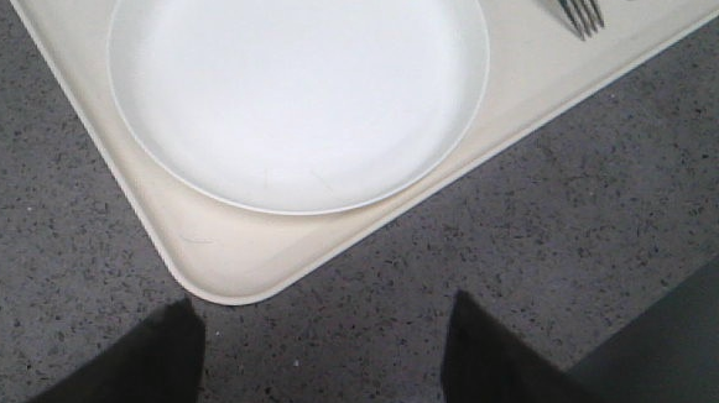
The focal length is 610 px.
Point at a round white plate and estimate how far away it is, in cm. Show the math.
Position in the image: (300, 77)
Opposite edges: (110, 77), (485, 77)
Size in pixels = 485 - 110 = 375 px
Physical size ≈ 18.1 cm
Depth = focal length * physical size / size in pixels = 610 * 18.1 / 375 = 29.4 cm
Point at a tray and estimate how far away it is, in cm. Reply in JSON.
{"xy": [233, 256], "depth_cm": 27.5}
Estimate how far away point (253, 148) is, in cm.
29.4
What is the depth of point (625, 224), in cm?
28.6
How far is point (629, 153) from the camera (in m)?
0.300
